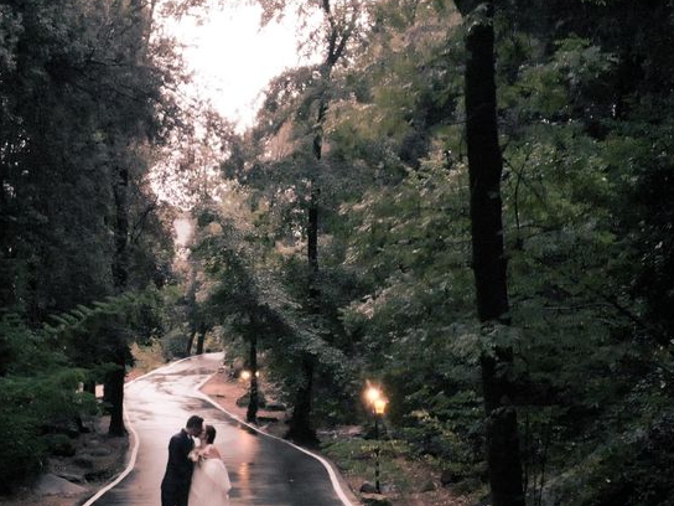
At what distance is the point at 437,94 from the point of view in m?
10.7

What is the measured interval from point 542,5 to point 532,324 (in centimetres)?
740

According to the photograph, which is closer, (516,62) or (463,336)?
(463,336)

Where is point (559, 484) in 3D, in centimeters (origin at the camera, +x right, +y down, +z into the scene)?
(312, 327, 1167)

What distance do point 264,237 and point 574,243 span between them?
2790 cm

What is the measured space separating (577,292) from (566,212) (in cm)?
120

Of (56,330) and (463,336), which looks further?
(56,330)

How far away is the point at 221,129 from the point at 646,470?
1568 centimetres

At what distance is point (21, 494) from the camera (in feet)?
61.8

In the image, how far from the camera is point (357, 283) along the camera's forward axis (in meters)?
34.0

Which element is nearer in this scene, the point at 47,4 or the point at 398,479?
the point at 47,4

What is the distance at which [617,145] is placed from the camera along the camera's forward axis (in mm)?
11295

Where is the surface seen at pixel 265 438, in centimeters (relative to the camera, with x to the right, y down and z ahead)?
(-332, 864, 3742)

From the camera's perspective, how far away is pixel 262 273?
3562cm

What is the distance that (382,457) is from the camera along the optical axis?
26554mm

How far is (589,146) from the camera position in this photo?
1073 cm

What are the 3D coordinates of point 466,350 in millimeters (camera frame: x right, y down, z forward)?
(1304, 991, 8374)

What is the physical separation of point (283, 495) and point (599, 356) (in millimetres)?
12313

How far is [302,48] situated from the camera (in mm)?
33144

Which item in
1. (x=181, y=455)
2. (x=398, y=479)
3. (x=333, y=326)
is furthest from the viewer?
(x=333, y=326)

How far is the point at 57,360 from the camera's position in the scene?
62.2ft

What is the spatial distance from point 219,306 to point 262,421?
466 inches

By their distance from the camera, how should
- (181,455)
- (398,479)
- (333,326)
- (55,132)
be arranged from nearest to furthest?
1. (181,455)
2. (55,132)
3. (398,479)
4. (333,326)
